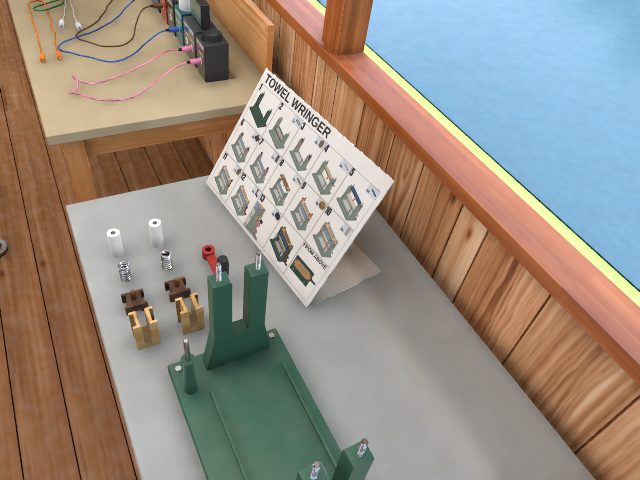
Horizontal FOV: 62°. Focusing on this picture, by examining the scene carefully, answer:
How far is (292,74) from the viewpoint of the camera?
4.991ft

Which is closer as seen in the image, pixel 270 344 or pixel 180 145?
pixel 270 344

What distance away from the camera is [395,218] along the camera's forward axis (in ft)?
4.034

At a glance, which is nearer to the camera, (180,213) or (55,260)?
(180,213)

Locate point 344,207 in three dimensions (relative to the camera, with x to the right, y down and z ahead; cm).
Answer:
(4.5, -6.0, 97.2)

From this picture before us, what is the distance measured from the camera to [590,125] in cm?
965.2

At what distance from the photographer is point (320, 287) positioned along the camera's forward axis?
3.280 feet

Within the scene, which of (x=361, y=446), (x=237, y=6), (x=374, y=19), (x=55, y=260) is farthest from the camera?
(x=374, y=19)

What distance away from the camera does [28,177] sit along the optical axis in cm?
233.7

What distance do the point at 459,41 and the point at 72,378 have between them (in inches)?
455.35

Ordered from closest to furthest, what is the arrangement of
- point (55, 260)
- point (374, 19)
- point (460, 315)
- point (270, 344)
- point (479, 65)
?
point (270, 344) < point (460, 315) < point (55, 260) < point (479, 65) < point (374, 19)

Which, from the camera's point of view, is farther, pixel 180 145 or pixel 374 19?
pixel 374 19

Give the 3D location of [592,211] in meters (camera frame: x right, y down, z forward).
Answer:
(4.063, -0.425, 7.867)

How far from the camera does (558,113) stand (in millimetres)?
9818

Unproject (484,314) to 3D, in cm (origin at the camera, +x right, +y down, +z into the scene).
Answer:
(32.2, 14.6, 103.2)

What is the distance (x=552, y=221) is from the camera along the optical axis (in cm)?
763.5

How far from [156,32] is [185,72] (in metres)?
0.259

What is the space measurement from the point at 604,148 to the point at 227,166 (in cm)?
958.6

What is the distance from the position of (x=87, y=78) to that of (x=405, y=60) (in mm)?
9952

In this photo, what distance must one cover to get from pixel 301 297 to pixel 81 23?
121.1 centimetres

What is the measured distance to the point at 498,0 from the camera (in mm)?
13565

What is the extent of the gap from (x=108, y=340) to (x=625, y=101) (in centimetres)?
1189.9

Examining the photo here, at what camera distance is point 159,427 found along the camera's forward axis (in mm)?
828
